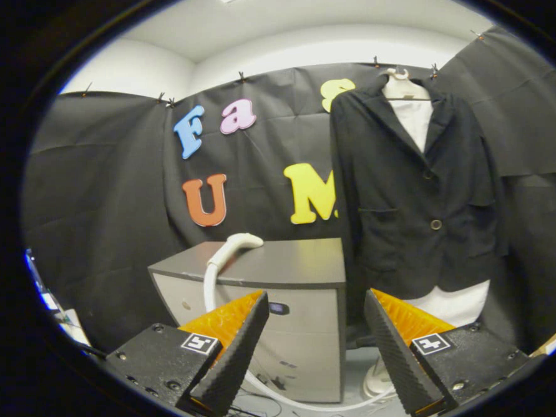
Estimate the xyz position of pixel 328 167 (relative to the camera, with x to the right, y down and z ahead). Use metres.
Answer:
(0.223, -0.215, 0.875)

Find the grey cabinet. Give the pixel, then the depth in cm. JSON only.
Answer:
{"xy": [284, 268], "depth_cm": 43.5}

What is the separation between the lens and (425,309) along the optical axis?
32.1 centimetres

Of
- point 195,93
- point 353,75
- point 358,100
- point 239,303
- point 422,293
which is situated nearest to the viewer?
point 239,303

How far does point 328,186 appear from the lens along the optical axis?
88.8 cm

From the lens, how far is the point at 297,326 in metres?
0.369

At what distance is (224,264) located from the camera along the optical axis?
0.498m

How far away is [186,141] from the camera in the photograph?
1040 mm

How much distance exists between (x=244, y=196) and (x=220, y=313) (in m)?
0.906

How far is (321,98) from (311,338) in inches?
43.08

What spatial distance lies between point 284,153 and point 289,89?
16.37 inches

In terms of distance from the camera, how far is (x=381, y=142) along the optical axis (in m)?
0.387

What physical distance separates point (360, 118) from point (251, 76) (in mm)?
864

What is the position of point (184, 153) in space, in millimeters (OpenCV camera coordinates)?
(-570, -368, 1053)

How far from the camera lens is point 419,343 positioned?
52 mm

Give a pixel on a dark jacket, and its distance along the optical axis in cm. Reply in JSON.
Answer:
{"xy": [415, 193], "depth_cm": 35.7}

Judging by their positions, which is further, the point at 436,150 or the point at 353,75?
the point at 353,75

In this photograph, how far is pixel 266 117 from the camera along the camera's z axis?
2.992 ft

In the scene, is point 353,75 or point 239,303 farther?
point 353,75
